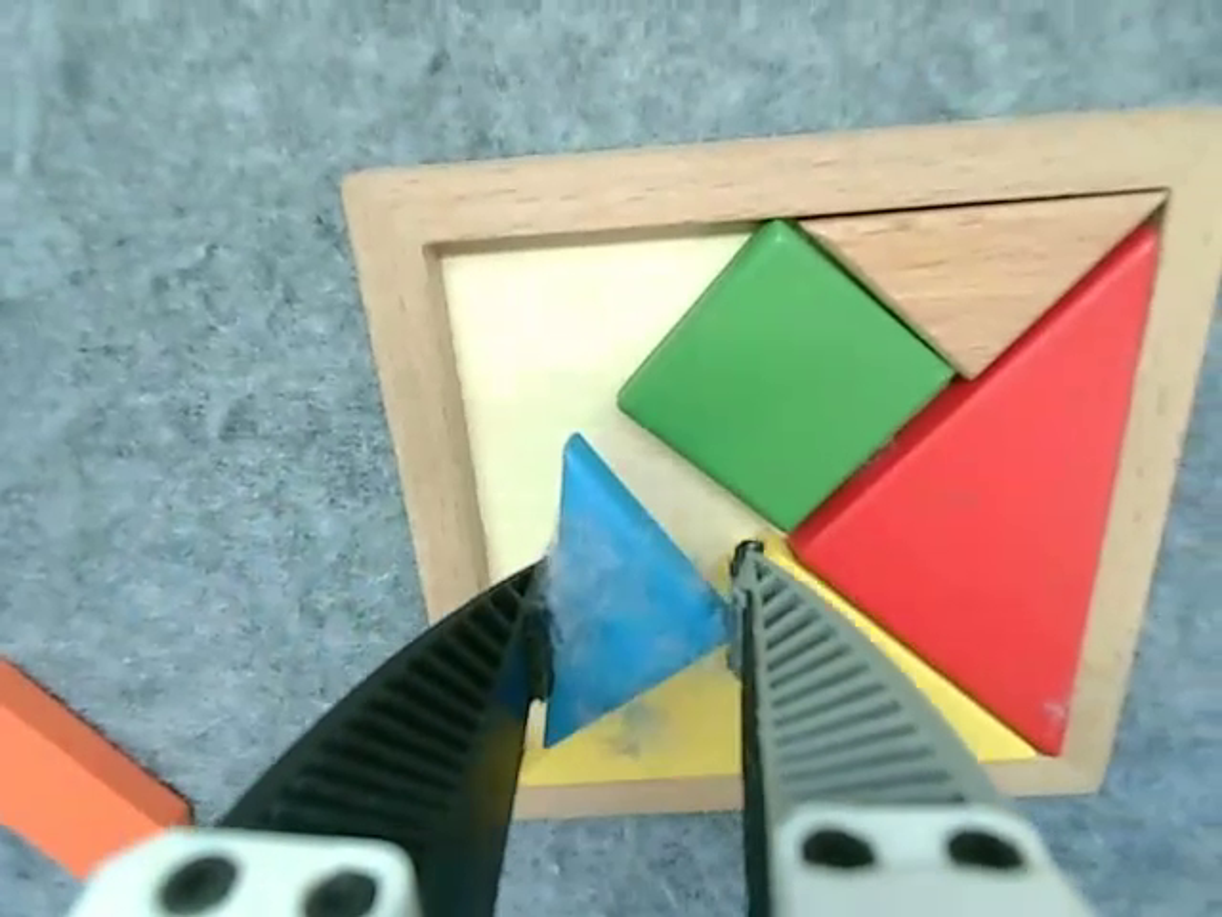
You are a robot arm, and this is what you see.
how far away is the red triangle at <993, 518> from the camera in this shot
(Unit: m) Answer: The depth is 0.134 m.
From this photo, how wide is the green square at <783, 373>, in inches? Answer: roughly 1.4 in
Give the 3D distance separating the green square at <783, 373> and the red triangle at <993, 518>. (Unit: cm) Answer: Roughly 4.1 cm.
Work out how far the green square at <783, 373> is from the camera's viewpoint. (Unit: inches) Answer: The depth is 4.9 in.
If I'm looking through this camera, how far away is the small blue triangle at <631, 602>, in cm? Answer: Depth: 11.5 cm.
